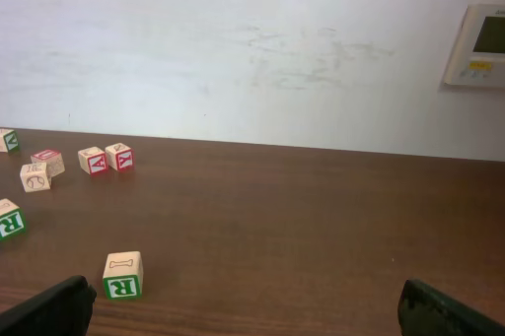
In image terms, the vertical direction the pale-wood lettered cube seen at 122,277 must move to reach the green-faced cube seen at 2,213 is up.
In image coordinates, the gripper lies on the following side of the pale-wood lettered cube seen at 122,277: right.
Horizontally in the image, the green-faced cube seen at 2,213 is, relative to the pale-wood lettered cube seen at 122,277, to the left.
